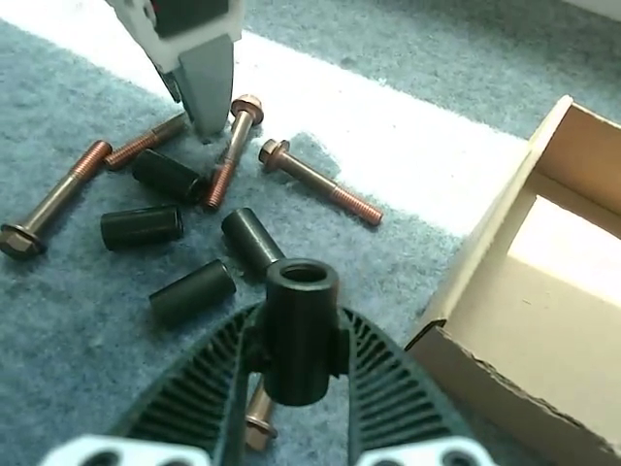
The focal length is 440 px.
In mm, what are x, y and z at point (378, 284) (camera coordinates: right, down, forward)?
(28, 25, 216)

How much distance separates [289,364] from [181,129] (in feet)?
0.59

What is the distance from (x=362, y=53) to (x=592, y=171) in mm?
165

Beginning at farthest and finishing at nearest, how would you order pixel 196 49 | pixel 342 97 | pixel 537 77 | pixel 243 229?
pixel 537 77
pixel 342 97
pixel 243 229
pixel 196 49

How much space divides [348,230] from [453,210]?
0.06 meters

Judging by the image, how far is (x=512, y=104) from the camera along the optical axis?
0.30m

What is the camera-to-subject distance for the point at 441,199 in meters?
0.25

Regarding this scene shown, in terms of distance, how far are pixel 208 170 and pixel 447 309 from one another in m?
0.15

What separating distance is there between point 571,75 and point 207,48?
0.27 metres

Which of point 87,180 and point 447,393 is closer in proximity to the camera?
point 447,393

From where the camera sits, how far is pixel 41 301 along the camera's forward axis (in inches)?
7.65

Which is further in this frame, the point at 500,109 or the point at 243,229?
the point at 500,109

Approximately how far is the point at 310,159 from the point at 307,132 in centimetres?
2.1

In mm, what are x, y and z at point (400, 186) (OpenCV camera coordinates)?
(45, -27, 250)

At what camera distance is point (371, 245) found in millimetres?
227

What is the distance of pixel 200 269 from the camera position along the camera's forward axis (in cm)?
19.7

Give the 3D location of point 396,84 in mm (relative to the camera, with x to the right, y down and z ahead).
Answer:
(50, -100, 295)

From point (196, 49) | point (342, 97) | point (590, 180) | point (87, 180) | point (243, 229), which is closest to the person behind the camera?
point (196, 49)

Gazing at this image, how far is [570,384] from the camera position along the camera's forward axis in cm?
19.9

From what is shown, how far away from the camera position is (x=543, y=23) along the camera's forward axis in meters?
0.35

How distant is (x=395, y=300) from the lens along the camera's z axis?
0.21 metres

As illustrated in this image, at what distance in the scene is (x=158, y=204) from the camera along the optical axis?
22.6cm

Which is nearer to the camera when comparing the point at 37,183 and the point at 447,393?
the point at 447,393
